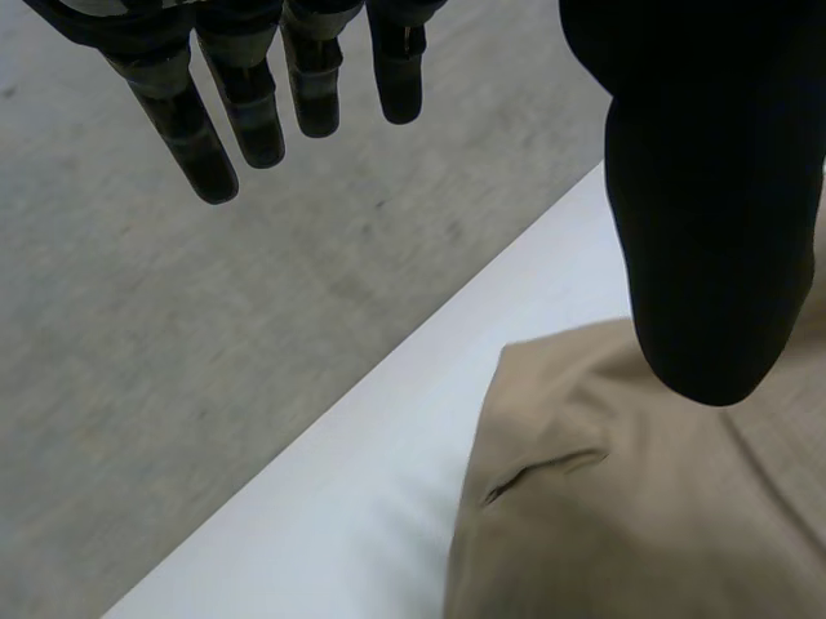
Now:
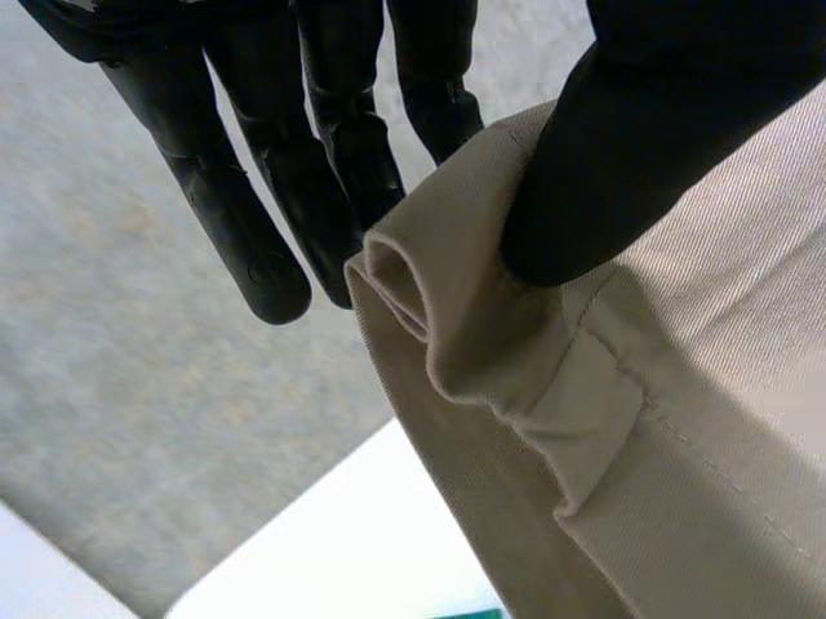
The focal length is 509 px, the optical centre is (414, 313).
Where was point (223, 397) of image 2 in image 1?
[76, 429]
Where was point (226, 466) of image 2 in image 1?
[80, 515]
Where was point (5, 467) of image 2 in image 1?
out of view
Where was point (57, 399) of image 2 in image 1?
out of view
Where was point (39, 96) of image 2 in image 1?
out of view
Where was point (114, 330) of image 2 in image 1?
out of view
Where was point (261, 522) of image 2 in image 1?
[128, 584]
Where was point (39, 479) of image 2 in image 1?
out of view
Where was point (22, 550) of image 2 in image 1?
out of view
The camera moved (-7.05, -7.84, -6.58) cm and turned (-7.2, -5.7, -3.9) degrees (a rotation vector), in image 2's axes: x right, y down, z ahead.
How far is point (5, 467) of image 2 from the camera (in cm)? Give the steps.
Match in image 1: out of view, so can't triangulate
Estimated depth ≈ 59.0 cm
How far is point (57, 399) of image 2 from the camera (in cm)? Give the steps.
Match in image 1: out of view, so can't triangulate
Estimated depth ≈ 59.6 cm
